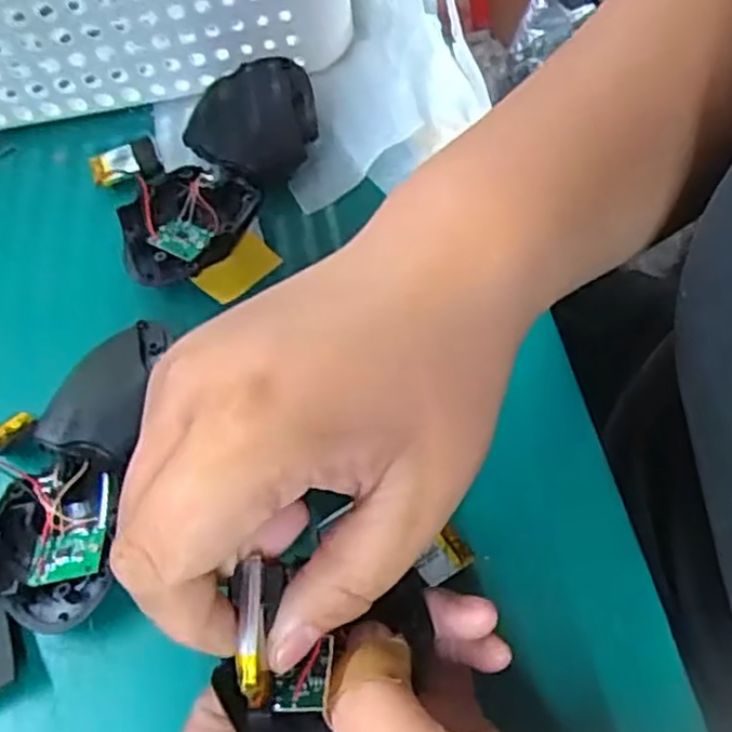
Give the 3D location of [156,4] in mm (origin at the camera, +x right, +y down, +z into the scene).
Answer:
(-87, -151, 344)

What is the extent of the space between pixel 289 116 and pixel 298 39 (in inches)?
1.66

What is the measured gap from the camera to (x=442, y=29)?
1.303ft

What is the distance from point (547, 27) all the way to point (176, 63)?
642 mm

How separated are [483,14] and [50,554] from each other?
152.8 cm

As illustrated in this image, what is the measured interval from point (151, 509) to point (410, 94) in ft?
0.852

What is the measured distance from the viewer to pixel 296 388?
0.159 meters

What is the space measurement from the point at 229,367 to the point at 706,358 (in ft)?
0.459

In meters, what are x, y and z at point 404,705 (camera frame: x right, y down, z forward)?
(0.009, 0.075, 0.160)

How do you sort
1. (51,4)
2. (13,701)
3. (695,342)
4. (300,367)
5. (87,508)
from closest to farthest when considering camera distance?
(300,367) < (695,342) < (13,701) < (87,508) < (51,4)

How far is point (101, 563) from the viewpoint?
0.267m

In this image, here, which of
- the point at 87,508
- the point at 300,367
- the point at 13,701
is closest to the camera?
the point at 300,367

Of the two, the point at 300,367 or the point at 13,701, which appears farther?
the point at 13,701

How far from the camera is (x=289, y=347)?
16.4 cm

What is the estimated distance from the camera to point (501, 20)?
5.127 feet

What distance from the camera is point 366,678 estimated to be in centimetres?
16.6

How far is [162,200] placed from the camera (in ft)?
1.143

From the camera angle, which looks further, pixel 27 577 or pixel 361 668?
pixel 27 577

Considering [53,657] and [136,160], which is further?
[136,160]

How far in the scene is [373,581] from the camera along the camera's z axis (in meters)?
0.179

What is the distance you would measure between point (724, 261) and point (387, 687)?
0.493ft

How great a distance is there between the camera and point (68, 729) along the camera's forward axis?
0.825ft

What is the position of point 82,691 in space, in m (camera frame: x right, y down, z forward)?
(-0.095, 0.110, 0.256)
